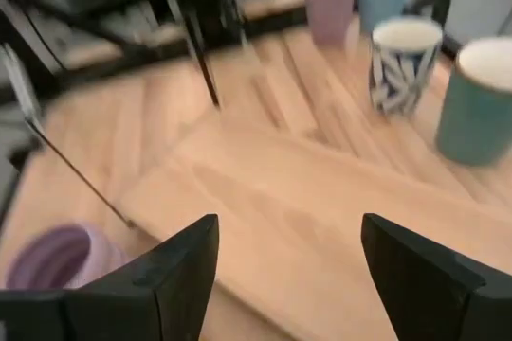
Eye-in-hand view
> how much do we translate the arm in the plane normal to the approach direction to target the teal mug at 510,70
Measure in mm. Number only. Count right and down as positive.
[242, -44]
> how much further forward from the fingertips to the teal mug at 510,70
Measure in mm. Number only.
236
